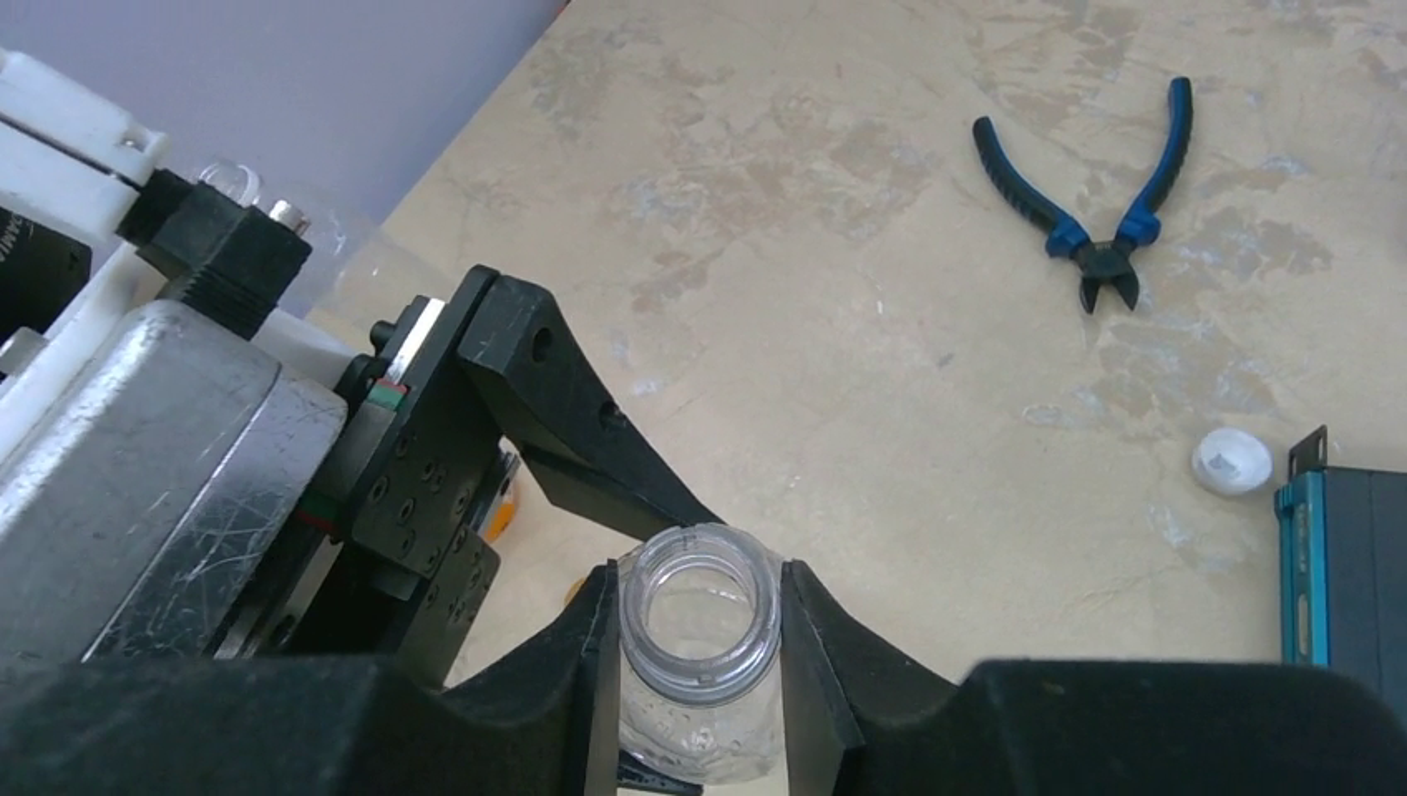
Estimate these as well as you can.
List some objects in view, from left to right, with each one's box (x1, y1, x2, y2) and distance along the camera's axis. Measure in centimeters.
blue pliers: [972, 76, 1193, 313], 38.7 cm
white bottle cap: [1191, 428, 1273, 496], 34.4 cm

